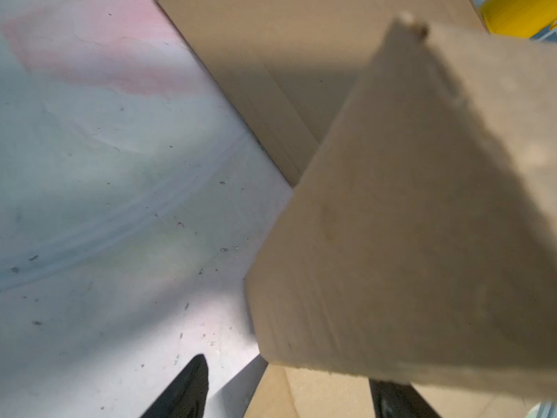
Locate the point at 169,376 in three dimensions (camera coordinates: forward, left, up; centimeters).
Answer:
(14.2, 6.8, -9.8)

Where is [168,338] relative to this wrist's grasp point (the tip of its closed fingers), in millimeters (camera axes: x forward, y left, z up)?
(57, 72, -19)

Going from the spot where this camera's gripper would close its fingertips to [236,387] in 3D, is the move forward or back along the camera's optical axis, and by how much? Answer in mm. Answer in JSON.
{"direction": "forward", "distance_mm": 64}

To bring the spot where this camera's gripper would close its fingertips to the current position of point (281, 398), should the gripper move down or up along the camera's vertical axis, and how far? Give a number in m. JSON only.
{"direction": "down", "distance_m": 0.072}

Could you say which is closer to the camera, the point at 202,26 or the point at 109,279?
the point at 109,279

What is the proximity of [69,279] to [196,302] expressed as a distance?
0.07 metres

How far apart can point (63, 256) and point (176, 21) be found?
0.18 m

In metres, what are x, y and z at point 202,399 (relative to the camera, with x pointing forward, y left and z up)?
(0.082, 0.028, -0.065)

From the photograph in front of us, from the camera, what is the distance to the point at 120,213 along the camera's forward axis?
0.15m

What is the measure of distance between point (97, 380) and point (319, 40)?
320mm

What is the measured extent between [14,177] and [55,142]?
0.091 ft

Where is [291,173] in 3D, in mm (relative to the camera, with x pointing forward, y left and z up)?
(208, -12, 27)

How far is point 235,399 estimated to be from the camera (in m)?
0.15

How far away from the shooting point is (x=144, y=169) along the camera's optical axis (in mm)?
166

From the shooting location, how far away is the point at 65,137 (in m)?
0.15

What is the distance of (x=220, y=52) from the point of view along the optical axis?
0.21m

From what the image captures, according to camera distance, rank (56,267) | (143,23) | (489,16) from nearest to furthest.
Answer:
(56,267) → (143,23) → (489,16)

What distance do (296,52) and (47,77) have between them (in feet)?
0.63

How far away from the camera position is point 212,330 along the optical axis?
157mm

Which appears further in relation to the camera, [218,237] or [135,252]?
[218,237]

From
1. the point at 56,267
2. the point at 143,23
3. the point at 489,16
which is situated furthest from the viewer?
the point at 489,16

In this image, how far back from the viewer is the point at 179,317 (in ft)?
0.50

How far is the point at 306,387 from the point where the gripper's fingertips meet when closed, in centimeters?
11.0

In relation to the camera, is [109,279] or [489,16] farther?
[489,16]

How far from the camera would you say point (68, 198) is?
146 millimetres

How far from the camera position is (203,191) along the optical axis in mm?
177

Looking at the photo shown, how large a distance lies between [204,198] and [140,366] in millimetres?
107
